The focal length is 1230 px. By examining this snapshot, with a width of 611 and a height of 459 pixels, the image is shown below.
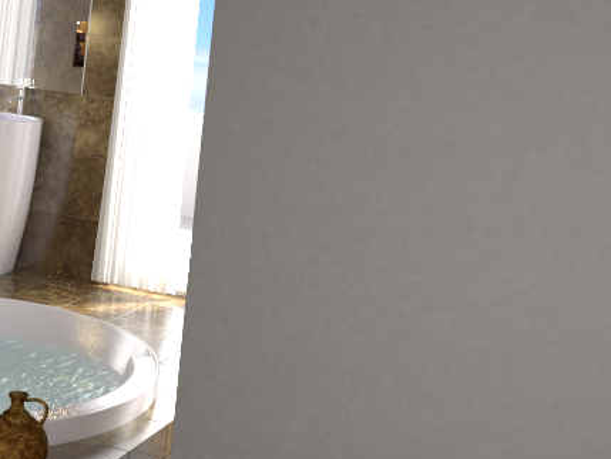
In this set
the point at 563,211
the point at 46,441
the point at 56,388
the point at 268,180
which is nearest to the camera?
the point at 563,211

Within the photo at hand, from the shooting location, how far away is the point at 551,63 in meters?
2.83

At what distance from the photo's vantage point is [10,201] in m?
7.29

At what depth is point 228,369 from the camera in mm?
3172

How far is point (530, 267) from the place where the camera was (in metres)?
2.92

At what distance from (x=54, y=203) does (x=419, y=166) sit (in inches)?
194

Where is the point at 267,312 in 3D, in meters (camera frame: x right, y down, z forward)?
(-0.09, 0.19, 3.12)

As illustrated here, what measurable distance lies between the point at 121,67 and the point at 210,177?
433cm

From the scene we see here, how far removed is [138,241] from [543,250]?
473cm

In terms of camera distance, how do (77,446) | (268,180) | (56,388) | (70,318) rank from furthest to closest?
1. (70,318)
2. (56,388)
3. (77,446)
4. (268,180)

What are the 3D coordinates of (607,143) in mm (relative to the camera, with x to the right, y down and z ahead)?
(667, -190, 2824)

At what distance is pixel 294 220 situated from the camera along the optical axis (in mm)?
3070

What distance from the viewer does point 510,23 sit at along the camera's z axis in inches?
112

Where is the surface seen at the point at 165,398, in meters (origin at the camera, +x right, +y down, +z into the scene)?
(-0.56, 0.65, 5.34)

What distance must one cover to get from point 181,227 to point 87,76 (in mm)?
2449

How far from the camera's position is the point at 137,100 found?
23.9 ft

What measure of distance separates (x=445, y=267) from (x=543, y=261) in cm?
22

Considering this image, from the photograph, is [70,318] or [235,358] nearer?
[235,358]

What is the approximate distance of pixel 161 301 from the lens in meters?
7.34

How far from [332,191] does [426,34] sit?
1.43 ft

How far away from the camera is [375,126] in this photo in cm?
298

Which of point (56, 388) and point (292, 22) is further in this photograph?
point (56, 388)
